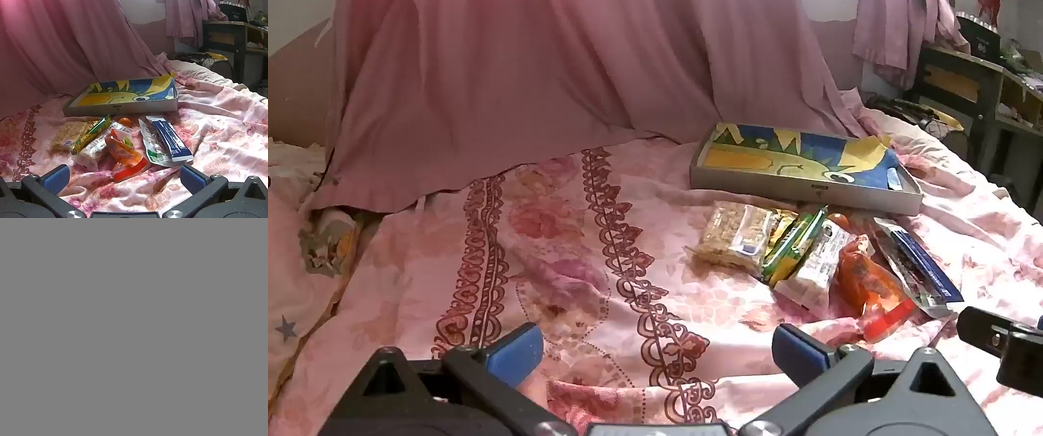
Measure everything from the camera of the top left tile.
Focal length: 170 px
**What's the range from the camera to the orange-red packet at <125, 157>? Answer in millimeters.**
about 324 mm

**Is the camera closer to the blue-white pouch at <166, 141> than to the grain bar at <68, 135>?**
yes

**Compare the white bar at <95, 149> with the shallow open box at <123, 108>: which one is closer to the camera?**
the white bar

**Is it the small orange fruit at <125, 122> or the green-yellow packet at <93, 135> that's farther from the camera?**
the small orange fruit

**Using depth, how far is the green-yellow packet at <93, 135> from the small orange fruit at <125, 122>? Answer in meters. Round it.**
about 0.10 m

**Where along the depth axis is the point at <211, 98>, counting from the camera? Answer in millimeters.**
about 544 mm

